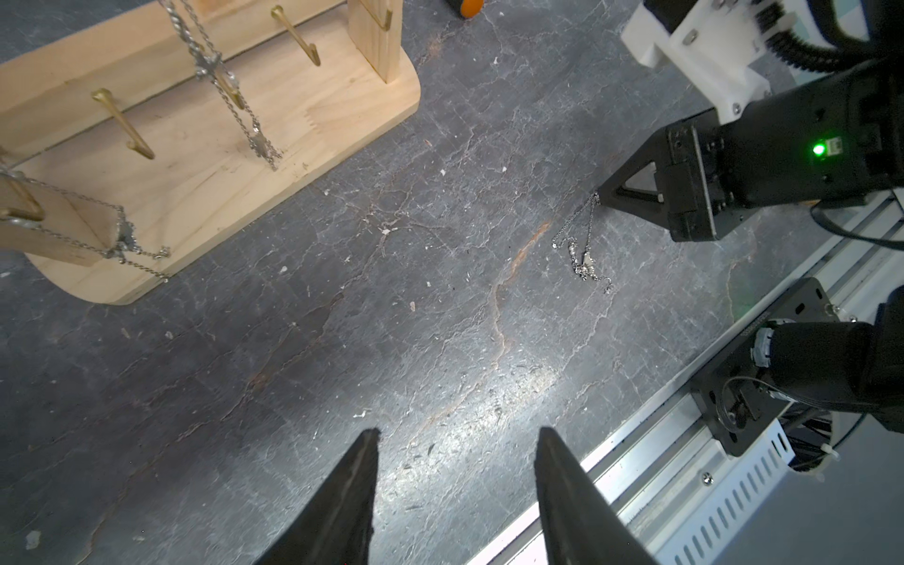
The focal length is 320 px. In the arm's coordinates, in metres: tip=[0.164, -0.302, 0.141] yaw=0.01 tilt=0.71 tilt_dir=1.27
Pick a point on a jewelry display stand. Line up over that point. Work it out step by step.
Jewelry display stand: at (189, 195)
Spot straight below the gripper: (408, 391)
Error right in the picture ≈ -0.138 m
Error up in the picture ≈ 0.113 m
Picture right, in the arm's axes = (cos(yaw), sin(yaw)) = (cos(0.01), sin(0.01)) = (1.000, 0.010)
Picture up, in the arm's axes = (-sin(yaw), cos(yaw)) = (-0.010, 1.000)
Move = error right · picture right + error up · picture up = -0.138 · (1.000, 0.010) + 0.113 · (-0.010, 1.000) = (-0.139, 0.112) m
Goal = tip + move = (0.164, -0.302) + (-0.139, 0.112) = (0.025, -0.190) m
Length of the move = √((-0.139)² + 0.112²) = 0.179 m
Lined up to begin with (within 0.02 m)? 0.179 ≥ 0.02, so no
